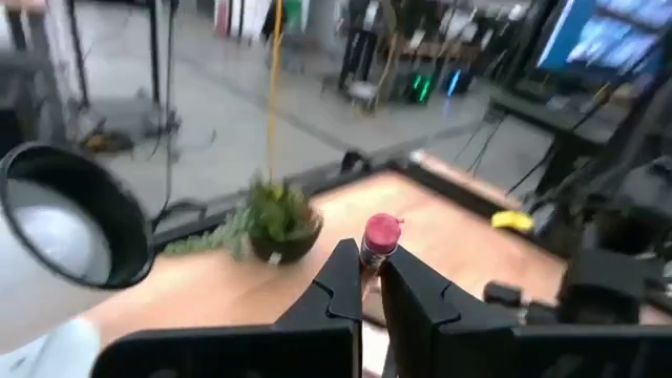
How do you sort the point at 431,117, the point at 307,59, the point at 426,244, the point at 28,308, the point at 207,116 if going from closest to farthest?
the point at 28,308, the point at 426,244, the point at 207,116, the point at 431,117, the point at 307,59

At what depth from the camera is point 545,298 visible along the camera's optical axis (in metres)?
0.510

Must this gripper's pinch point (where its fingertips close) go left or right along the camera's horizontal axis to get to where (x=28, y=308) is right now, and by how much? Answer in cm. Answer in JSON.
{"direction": "left", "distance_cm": 19.1}

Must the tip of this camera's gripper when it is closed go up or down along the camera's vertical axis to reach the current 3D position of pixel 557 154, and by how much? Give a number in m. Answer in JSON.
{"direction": "up", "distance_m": 0.137}

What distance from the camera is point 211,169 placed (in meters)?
2.374

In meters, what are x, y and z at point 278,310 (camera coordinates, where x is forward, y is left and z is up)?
(0.388, 0.069, -0.135)

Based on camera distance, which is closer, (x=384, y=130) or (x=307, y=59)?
(x=384, y=130)

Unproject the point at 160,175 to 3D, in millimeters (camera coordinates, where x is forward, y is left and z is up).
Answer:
(2167, 1144, 107)

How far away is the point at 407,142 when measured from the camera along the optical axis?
3655 mm

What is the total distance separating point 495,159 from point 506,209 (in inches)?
121.96

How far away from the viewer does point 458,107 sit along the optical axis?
17.437ft

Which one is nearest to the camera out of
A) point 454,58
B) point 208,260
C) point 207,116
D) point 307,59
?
point 208,260

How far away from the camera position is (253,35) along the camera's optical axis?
550.7 centimetres

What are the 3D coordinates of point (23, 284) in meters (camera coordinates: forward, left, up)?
(0.186, 0.174, -0.051)

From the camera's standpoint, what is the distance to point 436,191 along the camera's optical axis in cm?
74.6

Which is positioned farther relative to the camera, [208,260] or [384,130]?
[384,130]

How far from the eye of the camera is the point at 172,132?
275.2 cm

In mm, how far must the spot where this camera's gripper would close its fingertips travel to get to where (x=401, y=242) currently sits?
464

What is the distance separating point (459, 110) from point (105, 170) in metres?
5.527

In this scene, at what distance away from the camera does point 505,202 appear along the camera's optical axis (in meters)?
0.753

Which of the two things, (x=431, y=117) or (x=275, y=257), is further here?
(x=431, y=117)

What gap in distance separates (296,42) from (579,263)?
6.041 meters

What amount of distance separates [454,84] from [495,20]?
1.032 m

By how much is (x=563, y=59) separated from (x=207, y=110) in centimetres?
302.4

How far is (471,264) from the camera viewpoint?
548mm

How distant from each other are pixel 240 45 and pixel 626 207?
6.177 meters

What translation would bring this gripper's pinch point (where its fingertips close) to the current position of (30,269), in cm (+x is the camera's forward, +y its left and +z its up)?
(7.4, 17.8, -2.3)
